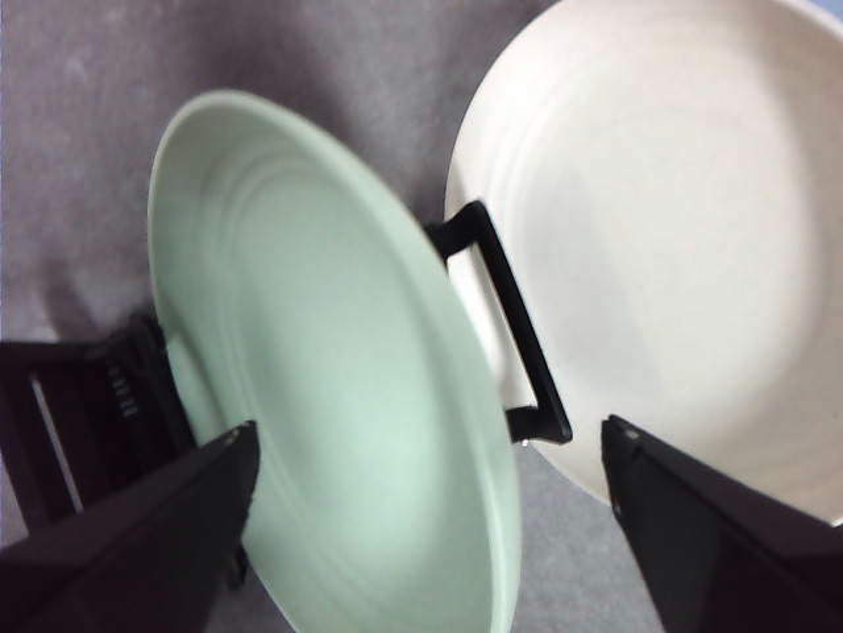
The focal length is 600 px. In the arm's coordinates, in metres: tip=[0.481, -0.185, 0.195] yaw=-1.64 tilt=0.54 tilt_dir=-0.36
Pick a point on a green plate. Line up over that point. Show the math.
Green plate: pixel (314, 322)
Spot straight below the gripper: (403, 431)
Error right in the picture ~ -0.028 m
Error up in the picture ~ 0.036 m
Picture right, in the arm's axes = (cos(yaw), sin(yaw)) = (cos(-1.64), sin(-1.64)) = (-0.069, -0.998)
Picture up, in the arm's axes = (-sin(yaw), cos(yaw)) = (0.998, -0.069)
Move = error right * picture right + error up * picture up = -0.028 * (-0.069, -0.998) + 0.036 * (0.998, -0.069) = (0.038, 0.025) m
New position = tip + move = (0.481, -0.185) + (0.038, 0.025) = (0.519, -0.160) m
Length of the move = sqrt(0.038**2 + 0.025**2) = 0.045 m
Already lined up (within 0.02 m)? 0.045 >= 0.02, so no
